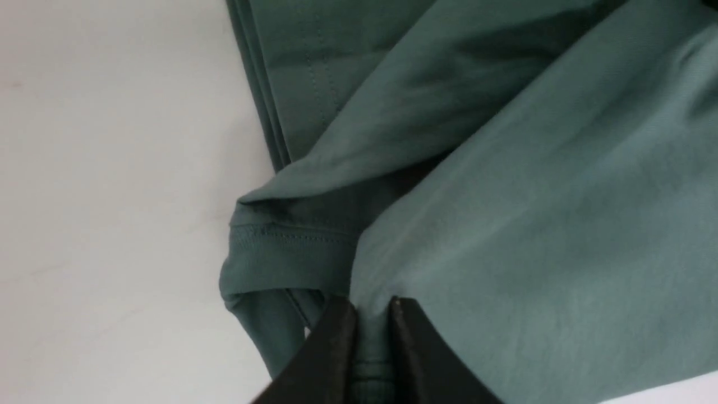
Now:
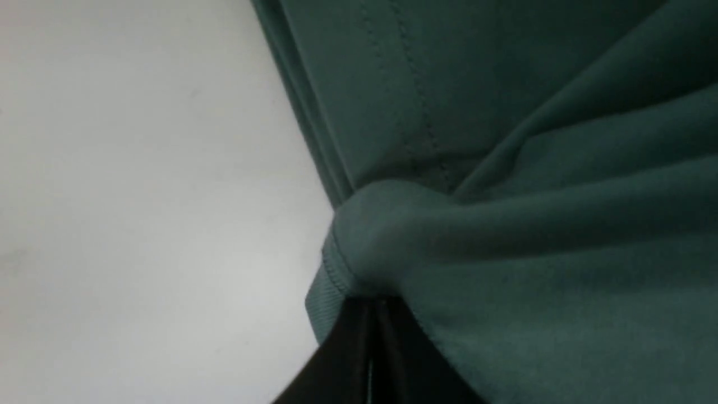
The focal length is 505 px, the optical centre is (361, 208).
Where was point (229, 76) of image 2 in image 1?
out of view
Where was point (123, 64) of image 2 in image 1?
out of view
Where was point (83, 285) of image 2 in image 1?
out of view
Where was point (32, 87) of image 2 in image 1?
out of view
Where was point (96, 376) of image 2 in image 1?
out of view
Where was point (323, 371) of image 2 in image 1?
on the gripper
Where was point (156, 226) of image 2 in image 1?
out of view
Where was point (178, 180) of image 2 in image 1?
out of view
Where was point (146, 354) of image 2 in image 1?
out of view
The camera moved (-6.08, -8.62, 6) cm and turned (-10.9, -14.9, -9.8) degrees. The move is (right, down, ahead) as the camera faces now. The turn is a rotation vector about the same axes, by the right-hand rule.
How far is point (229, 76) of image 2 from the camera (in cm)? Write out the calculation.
Same point in image 1: out of view, so can't triangulate
Depth ≈ 12.7 cm
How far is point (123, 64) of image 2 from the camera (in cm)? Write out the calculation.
Same point in image 1: out of view, so can't triangulate
Depth ≈ 13.2 cm
